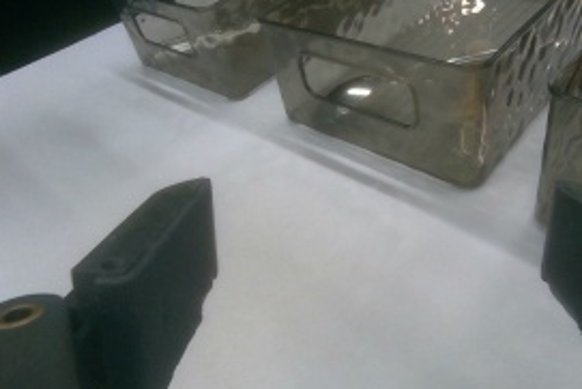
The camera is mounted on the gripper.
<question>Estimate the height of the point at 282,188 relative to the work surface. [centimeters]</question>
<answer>Its height is 0.0 cm.</answer>
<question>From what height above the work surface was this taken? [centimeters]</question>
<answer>It's 18.5 cm up.</answer>
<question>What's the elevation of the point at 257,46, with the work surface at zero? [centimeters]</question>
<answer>Its height is 3.2 cm.</answer>
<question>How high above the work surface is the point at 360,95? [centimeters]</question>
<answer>It's 2.8 cm up.</answer>
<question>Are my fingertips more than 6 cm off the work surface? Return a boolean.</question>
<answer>True.</answer>
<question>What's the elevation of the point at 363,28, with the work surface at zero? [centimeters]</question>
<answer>It's 2.6 cm up.</answer>
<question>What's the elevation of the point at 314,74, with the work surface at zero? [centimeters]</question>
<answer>Its height is 4.5 cm.</answer>
